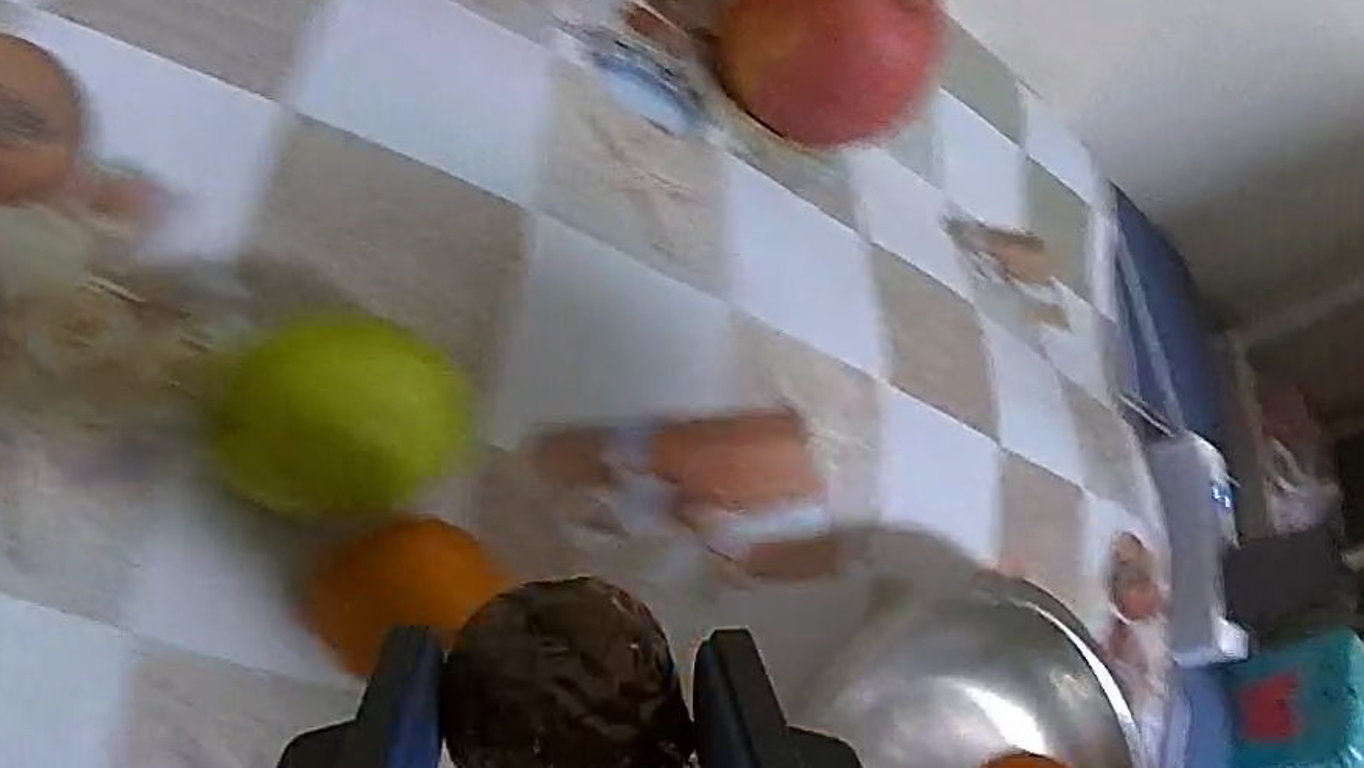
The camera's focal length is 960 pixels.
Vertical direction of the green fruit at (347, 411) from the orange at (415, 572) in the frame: up
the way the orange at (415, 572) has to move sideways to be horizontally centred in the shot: right.
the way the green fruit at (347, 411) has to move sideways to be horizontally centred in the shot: right.
